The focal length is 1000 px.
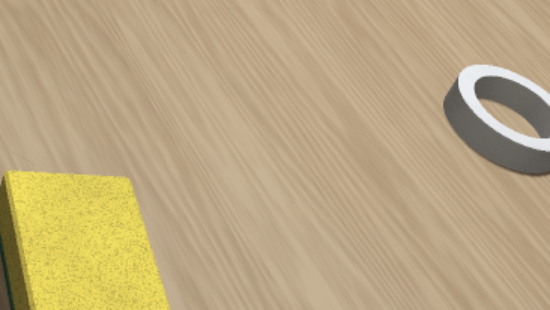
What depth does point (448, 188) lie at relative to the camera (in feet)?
2.455

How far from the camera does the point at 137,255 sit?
0.528 meters

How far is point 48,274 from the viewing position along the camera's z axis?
494mm

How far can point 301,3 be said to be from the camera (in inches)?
34.27

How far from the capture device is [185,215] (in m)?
0.616

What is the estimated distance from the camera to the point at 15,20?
69.8cm
